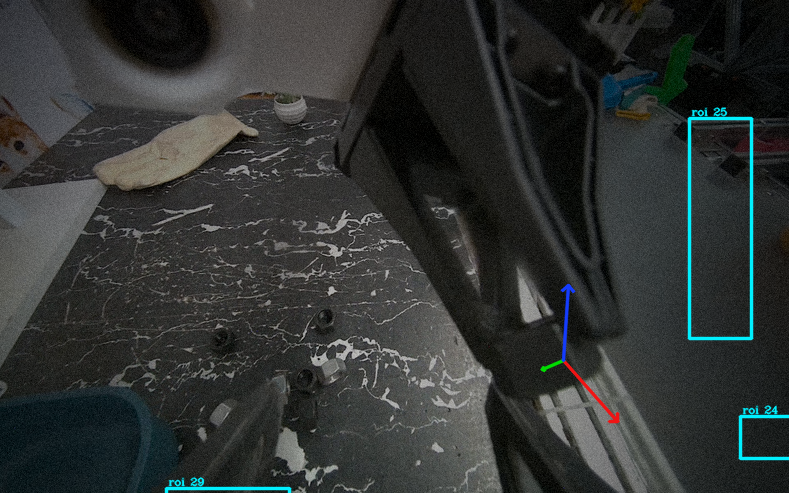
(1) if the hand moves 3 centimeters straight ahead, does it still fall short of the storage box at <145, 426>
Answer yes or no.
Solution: Yes.
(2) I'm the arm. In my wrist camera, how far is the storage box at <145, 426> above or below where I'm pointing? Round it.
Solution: Down 10 centimeters.
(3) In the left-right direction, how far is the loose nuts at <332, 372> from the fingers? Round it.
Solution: Left 5 centimeters.
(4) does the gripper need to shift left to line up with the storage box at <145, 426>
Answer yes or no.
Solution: Yes.
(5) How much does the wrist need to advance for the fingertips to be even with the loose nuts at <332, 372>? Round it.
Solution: 11 centimeters.
